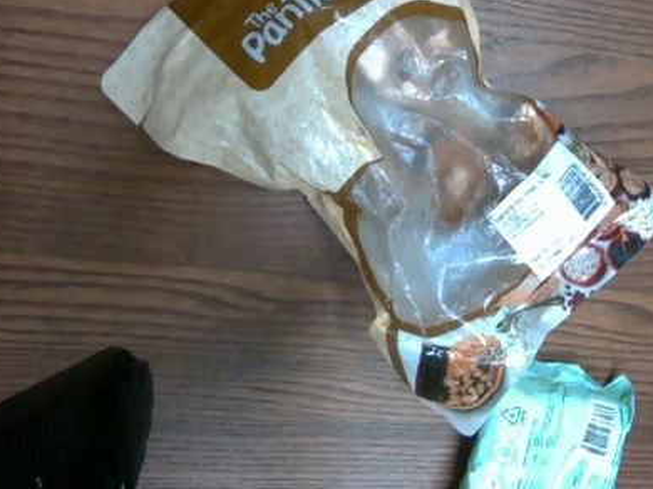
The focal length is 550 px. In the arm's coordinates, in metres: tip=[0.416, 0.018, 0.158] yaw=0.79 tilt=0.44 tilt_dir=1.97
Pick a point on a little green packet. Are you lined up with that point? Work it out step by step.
Little green packet: at (558, 424)
Going straight down, the gripper lands at: (345, 252)
Gap right in the picture ≈ 0.102 m
Gap up in the picture ≈ -0.086 m
Picture right, in the arm's axes = (cos(yaw), sin(yaw)) = (cos(0.79), sin(0.79)) = (0.704, 0.710)
Picture up, in the arm's axes = (-sin(yaw), cos(yaw)) = (-0.710, 0.704)
Move = gap right × picture right + gap up × picture up = 0.102 × (0.704, 0.710) + (-0.086) × (-0.710, 0.704) = (0.133, 0.012) m
Goal = tip + move = (0.416, 0.018) + (0.133, 0.012) = (0.549, 0.030) m
Length of the move = √(0.133² + 0.012²) = 0.134 m
Lined up (within 0.02 m)? 0.134 ≥ 0.02, so no
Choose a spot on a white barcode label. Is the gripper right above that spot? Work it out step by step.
White barcode label: at (558, 205)
Going straight down, the gripper lands at: (345, 252)
Gap right in the picture ≈ 0.090 m
Gap up in the picture ≈ 0.020 m
Picture right, in the arm's axes = (cos(yaw), sin(yaw)) = (cos(0.79), sin(0.79)) = (0.704, 0.710)
Picture up, in the arm's axes = (-sin(yaw), cos(yaw)) = (-0.710, 0.704)
Move = gap right × picture right + gap up × picture up = 0.090 × (0.704, 0.710) + 0.020 × (-0.710, 0.704) = (0.049, 0.078) m
Goal = tip + move = (0.416, 0.018) + (0.049, 0.078) = (0.465, 0.096) m
Length of the move = √(0.049² + 0.078²) = 0.092 m
Lined up (within 0.02 m)? 0.092 ≥ 0.02, so no
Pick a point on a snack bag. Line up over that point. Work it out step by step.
Snack bag: at (297, 77)
Going straight down, the gripper lands at: (345, 252)
Gap right in the picture ≈ -0.019 m
Gap up in the picture ≈ 0.069 m
Picture right, in the arm's axes = (cos(yaw), sin(yaw)) = (cos(0.79), sin(0.79)) = (0.704, 0.710)
Picture up, in the arm's axes = (-sin(yaw), cos(yaw)) = (-0.710, 0.704)
Move = gap right × picture right + gap up × picture up = -0.019 × (0.704, 0.710) + 0.069 × (-0.710, 0.704) = (-0.062, 0.035) m
Goal = tip + move = (0.416, 0.018) + (-0.062, 0.035) = (0.354, 0.053) m
Length of the move = √((-0.062)² + 0.035²) = 0.071 m
Already lined up (within 0.02 m)? 0.071 ≥ 0.02, so no
